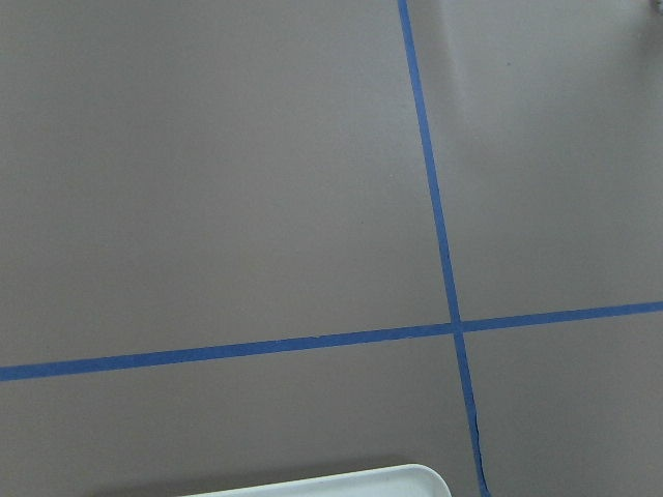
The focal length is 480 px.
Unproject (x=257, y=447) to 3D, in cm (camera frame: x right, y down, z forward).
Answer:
(-5.9, 15.4, 37.9)

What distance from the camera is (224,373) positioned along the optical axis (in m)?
0.39

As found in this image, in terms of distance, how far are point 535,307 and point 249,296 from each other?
276 mm

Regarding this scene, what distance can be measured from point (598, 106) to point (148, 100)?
19.27 inches

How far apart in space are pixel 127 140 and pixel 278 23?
19.0cm

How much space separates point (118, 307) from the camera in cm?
37.9

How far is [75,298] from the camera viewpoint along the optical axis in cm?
37.3

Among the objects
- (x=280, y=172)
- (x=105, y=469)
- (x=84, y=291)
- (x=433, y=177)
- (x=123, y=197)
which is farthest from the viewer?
(x=433, y=177)

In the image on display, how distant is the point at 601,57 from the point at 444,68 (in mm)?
217

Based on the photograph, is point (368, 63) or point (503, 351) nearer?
point (503, 351)

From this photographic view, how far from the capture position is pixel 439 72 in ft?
1.68

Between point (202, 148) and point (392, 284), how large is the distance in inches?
8.23

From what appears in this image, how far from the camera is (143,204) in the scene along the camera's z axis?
1.322 ft

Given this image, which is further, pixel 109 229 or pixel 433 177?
pixel 433 177

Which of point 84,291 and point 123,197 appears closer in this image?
point 84,291

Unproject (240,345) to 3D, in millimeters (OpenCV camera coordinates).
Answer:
(-75, 77, 395)

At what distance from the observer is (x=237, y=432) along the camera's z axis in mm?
378

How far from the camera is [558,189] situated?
513 mm

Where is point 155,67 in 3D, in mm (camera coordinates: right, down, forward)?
(-159, -166, 435)

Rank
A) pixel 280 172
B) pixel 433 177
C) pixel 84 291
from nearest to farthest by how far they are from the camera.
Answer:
1. pixel 84 291
2. pixel 280 172
3. pixel 433 177

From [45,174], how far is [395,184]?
0.996 feet

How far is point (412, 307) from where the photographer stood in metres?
0.44

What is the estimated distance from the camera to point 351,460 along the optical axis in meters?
0.39
